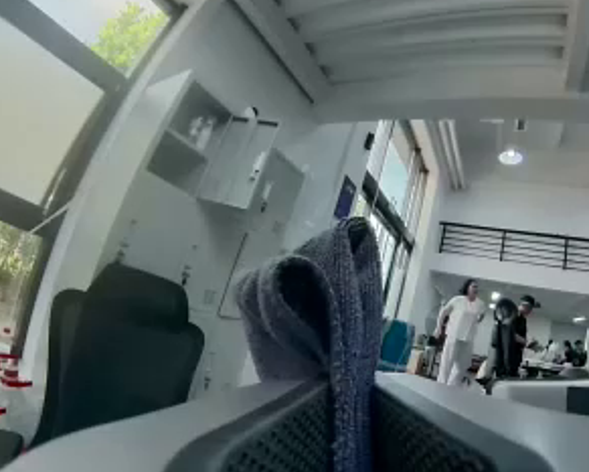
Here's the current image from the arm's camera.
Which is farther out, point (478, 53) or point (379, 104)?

point (379, 104)

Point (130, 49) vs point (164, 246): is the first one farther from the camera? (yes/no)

yes

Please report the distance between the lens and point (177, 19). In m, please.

1.75 m

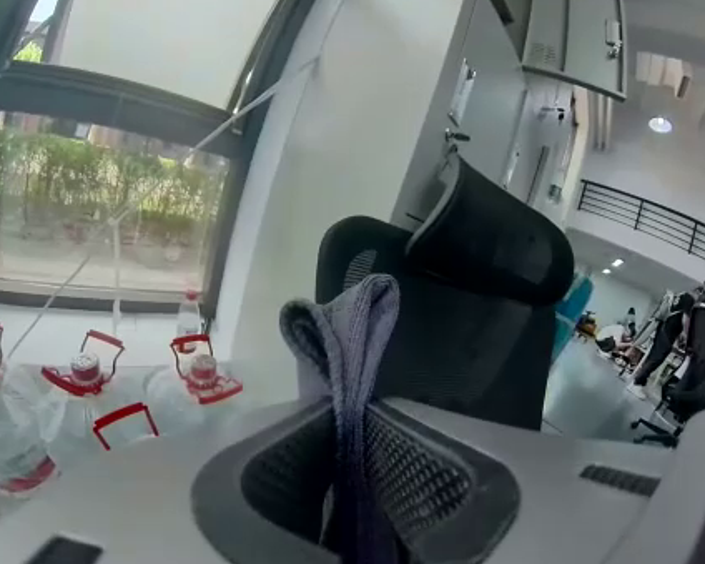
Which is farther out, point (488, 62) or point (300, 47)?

point (300, 47)

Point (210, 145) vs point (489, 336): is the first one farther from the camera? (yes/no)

yes

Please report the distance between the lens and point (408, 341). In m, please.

0.33 m

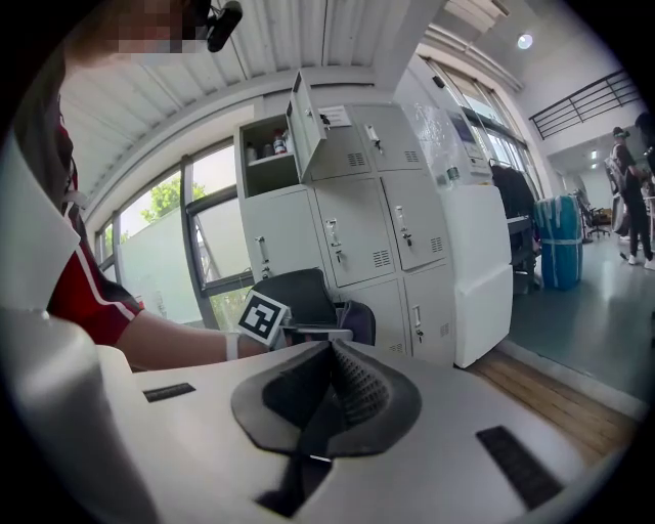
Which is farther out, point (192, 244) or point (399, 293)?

point (192, 244)

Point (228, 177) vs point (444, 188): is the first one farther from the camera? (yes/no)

yes

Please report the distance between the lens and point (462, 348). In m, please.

0.67 m

